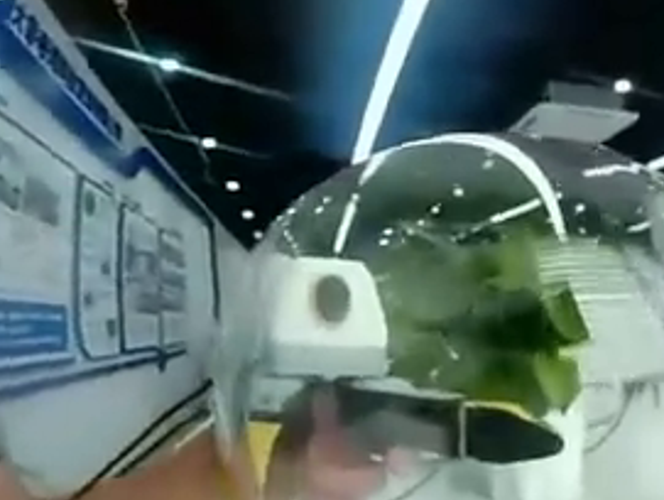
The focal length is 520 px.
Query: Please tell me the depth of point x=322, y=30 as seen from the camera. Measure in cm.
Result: 313.7 cm.
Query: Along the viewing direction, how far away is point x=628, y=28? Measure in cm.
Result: Around 266.5 cm.
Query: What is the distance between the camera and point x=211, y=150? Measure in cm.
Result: The camera is 497.0 cm from point x=211, y=150.
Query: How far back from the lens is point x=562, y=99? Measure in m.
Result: Roughly 3.447 m from the viewpoint.
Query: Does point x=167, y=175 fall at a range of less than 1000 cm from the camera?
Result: yes
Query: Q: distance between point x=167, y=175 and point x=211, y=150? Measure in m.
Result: 0.493 m
